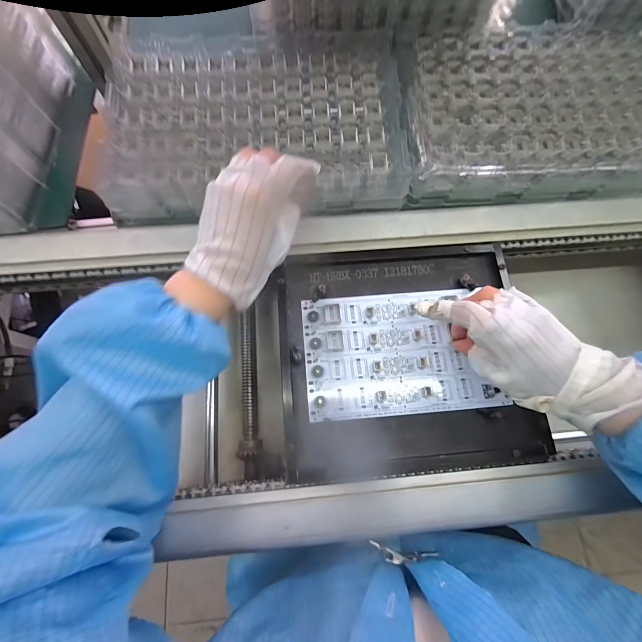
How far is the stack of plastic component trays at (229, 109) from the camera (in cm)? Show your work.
Edge pixels: (104, 147), (405, 143)
True size ~ 35.5 cm
Size in pixels = sqrt((405 - 104)**2 + (147 - 143)**2) = 301 px
Focal length ~ 320 px
Distance from the camera = focal length * true size / size in pixels = 320 * 35.5 / 301 = 37.7 cm
